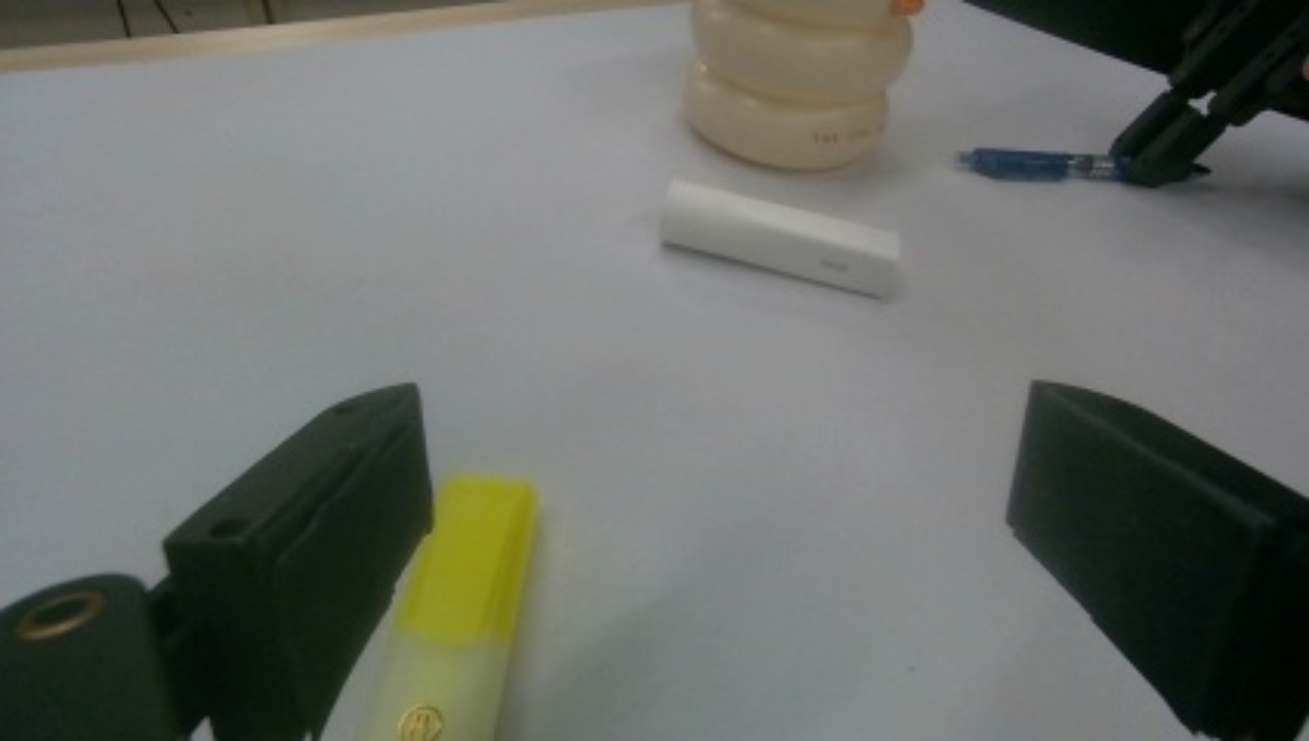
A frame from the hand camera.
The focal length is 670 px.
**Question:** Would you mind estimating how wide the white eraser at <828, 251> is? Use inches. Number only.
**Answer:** 0.9

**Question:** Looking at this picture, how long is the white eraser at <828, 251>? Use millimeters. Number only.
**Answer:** 87

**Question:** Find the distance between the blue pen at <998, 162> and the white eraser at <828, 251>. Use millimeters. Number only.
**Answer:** 152

